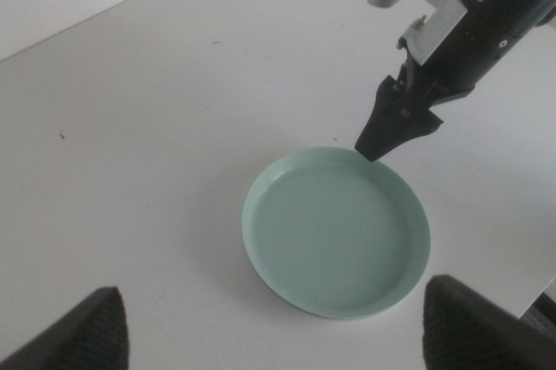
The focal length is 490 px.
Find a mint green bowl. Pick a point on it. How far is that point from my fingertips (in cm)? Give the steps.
Where the fingertips would meet: pixel (283, 314), depth ~ 11.9 cm
Mint green bowl: pixel (335, 225), depth ~ 51.1 cm
Forward = object depth - fingertip depth = 51.1 - 11.9 = 39.2 cm
Right of the fingertips ~ 6.7 cm
Down from the fingertips ~ 0.2 cm
Total distance = sqrt(forward**2 + right**2 + down**2) = sqrt(39.2**2 + 6.7**2 + 0.2**2) = 39.8 cm
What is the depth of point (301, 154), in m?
0.54
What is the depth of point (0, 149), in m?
0.55
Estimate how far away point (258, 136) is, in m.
0.58
